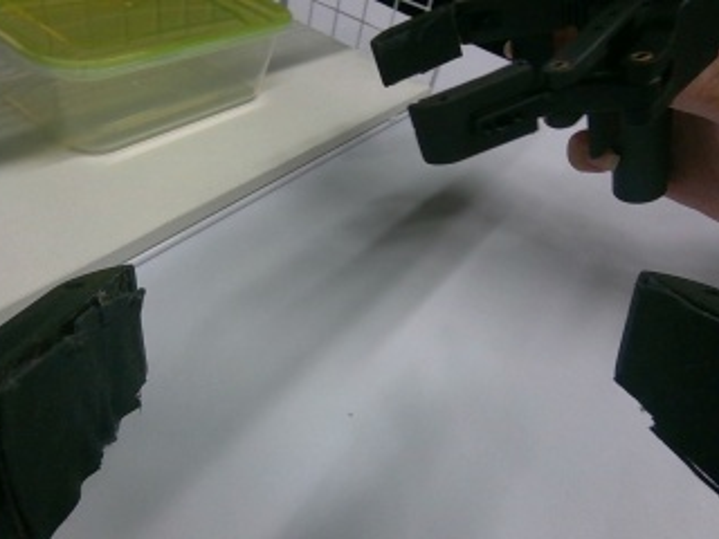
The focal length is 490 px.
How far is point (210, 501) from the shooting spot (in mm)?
145

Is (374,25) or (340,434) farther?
(374,25)

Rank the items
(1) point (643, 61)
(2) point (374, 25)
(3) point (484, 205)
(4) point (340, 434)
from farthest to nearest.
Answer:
(2) point (374, 25), (3) point (484, 205), (4) point (340, 434), (1) point (643, 61)

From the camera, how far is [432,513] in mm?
160

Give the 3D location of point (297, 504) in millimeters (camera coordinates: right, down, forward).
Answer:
(-20, 74, 151)

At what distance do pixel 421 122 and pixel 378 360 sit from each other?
0.09m

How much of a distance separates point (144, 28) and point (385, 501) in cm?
31.4

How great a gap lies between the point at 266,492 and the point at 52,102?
7.17 inches

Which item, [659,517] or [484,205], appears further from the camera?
[484,205]

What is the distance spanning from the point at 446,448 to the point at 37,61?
8.35 inches

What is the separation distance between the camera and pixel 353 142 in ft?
1.02

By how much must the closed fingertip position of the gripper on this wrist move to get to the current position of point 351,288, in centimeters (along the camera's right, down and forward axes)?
(-0.8, 0.2, 11.1)

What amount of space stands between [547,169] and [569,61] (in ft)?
0.71

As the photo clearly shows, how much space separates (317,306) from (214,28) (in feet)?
0.49

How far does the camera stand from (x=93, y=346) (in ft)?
0.22

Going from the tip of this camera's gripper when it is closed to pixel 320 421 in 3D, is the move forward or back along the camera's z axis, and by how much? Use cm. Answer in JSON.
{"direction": "forward", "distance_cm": 6.0}

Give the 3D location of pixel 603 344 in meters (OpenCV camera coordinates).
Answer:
(0.116, 0.036, 0.238)

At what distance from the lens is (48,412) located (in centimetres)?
6.0

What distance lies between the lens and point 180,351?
0.18m

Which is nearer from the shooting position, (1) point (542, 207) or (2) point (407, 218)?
(2) point (407, 218)

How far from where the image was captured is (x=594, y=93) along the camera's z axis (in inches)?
5.94

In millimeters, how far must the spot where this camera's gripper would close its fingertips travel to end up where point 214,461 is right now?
86

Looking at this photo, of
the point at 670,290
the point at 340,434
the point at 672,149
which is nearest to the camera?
the point at 670,290

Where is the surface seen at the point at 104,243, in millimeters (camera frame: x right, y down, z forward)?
(-101, -10, 187)

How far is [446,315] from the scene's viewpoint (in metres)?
0.23

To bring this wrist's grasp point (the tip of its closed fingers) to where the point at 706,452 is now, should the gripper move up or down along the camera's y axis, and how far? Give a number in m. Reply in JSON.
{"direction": "down", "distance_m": 0.021}

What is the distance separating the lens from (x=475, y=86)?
156 mm
